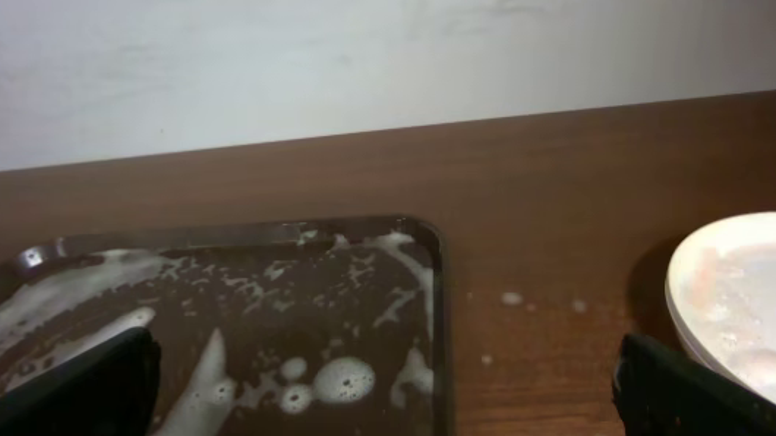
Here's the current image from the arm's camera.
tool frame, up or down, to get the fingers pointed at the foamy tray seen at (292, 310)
Down.
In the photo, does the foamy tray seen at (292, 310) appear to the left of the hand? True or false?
True.
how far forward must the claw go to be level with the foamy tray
Approximately 205 mm.
